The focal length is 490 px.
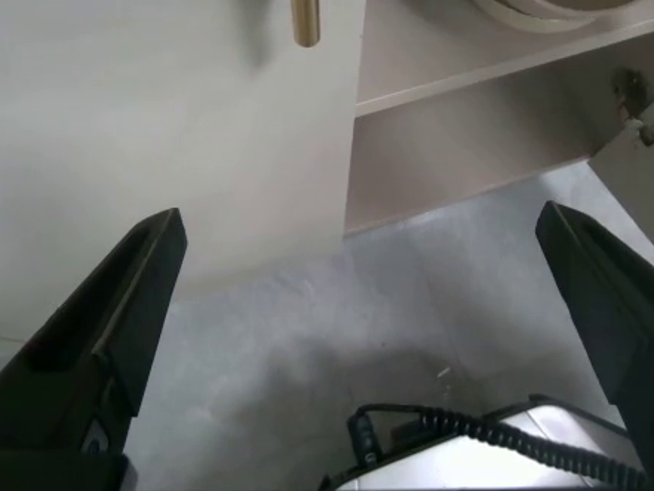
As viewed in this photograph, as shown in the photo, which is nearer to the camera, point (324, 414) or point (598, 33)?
point (598, 33)

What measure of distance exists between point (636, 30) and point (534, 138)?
26.3 cm

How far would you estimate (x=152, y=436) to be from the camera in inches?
25.35

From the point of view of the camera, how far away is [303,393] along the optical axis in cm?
67.0

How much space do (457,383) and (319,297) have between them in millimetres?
229

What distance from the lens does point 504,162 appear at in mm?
643

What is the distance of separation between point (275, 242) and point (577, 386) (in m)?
0.486

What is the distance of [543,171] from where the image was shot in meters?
0.651

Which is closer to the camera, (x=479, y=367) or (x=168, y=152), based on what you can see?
(x=168, y=152)

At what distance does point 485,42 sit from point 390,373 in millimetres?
459

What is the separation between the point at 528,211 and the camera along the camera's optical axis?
30.01 inches

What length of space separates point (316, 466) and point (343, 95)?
1.696ft

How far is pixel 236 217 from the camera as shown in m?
0.419

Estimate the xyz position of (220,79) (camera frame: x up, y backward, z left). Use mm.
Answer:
(83, -243, 53)

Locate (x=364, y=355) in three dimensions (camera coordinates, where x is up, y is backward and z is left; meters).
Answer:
(-0.155, -0.688, -0.053)

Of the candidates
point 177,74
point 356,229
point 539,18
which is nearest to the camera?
point 177,74

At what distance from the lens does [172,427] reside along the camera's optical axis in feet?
2.127

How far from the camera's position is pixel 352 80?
0.955 ft

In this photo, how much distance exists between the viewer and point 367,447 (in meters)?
0.473

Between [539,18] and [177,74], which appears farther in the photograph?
[539,18]

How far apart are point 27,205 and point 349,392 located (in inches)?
19.56

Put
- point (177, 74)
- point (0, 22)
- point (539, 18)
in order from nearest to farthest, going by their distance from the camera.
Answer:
point (0, 22), point (177, 74), point (539, 18)

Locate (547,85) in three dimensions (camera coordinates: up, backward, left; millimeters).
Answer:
(224, -673, -310)
